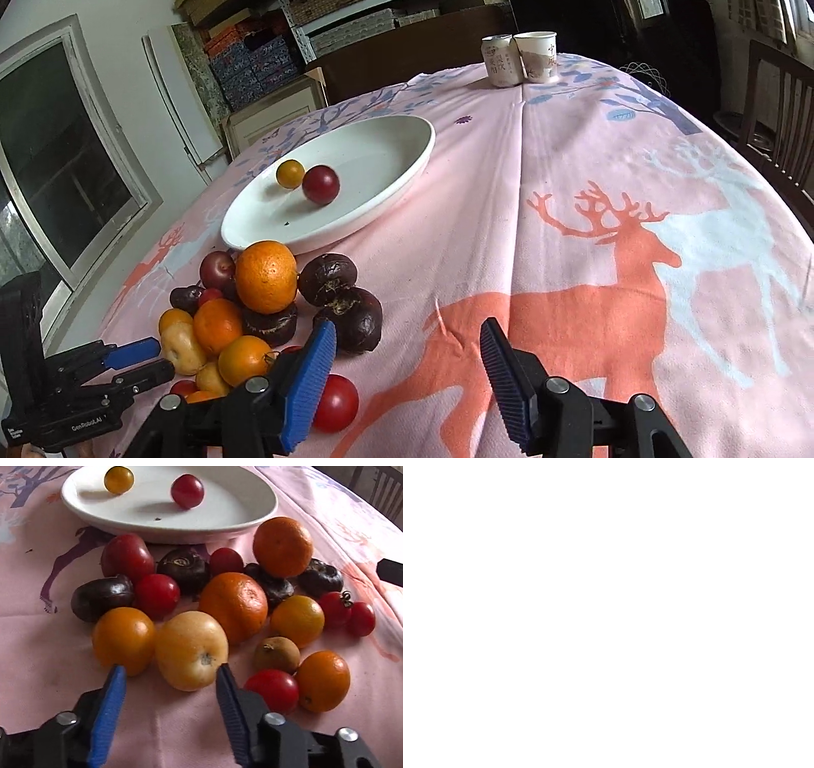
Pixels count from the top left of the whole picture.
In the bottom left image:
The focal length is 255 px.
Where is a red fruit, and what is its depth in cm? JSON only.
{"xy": [187, 491], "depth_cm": 25.9}
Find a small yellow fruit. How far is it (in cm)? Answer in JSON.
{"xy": [118, 480], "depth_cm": 28.1}
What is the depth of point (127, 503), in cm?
28.2
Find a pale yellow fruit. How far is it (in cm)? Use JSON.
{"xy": [191, 651], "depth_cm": 12.6}
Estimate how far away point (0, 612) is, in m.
0.173
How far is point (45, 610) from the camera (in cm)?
17.8
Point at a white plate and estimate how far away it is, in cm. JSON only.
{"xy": [240, 510], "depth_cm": 28.8}
